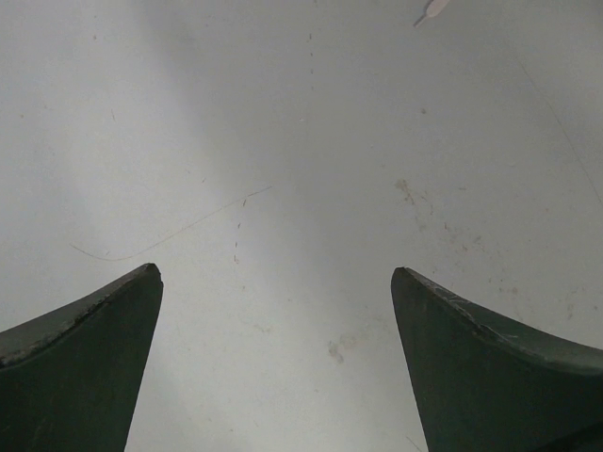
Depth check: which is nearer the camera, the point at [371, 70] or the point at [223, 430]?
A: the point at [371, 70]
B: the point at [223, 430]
B
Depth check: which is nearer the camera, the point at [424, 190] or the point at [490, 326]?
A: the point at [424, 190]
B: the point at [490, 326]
B
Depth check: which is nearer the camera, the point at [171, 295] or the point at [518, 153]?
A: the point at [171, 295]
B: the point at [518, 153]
A
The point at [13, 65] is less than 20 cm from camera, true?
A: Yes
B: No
B
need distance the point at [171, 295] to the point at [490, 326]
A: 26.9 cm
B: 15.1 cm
A
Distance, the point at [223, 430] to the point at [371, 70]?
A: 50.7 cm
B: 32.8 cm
B
